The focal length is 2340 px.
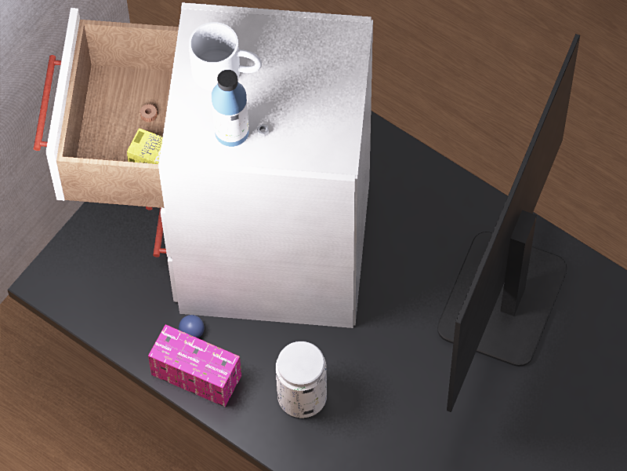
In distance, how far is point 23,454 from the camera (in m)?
4.63

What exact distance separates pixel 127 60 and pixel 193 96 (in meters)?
0.24

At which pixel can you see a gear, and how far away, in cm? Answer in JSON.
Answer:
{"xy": [146, 110], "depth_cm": 375.7}

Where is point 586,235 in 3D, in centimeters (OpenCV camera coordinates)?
(56.5, -0.1, 484.4)

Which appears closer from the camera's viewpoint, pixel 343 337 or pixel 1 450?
pixel 343 337

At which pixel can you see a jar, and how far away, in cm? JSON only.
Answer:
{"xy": [301, 379], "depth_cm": 377.7}

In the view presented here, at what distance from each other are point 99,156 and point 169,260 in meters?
0.23

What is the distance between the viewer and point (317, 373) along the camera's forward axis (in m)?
3.78

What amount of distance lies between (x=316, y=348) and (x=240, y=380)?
18.9 centimetres

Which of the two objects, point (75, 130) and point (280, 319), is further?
point (280, 319)

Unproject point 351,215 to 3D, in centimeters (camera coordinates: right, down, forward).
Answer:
(5.9, -3.1, 361.0)

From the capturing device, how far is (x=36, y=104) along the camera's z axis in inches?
173.54

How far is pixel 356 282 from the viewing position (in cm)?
387.8

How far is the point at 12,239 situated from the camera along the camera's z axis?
465.8cm

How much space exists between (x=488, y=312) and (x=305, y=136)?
48.5 centimetres

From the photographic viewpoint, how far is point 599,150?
16.193 feet

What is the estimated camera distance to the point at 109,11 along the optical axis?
4.46m

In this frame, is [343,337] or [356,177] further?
[343,337]

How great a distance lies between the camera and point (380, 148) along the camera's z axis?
413.1cm
